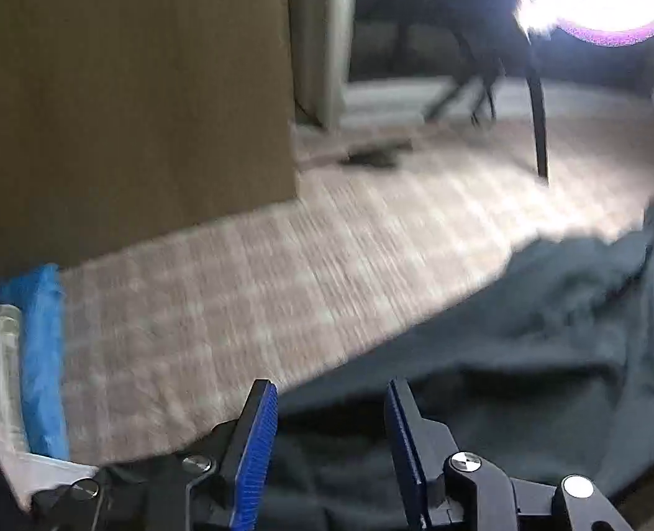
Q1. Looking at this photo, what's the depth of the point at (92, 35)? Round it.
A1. 19 cm.

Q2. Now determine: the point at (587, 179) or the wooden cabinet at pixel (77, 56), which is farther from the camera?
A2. The point at (587, 179).

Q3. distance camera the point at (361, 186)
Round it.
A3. 40 cm.

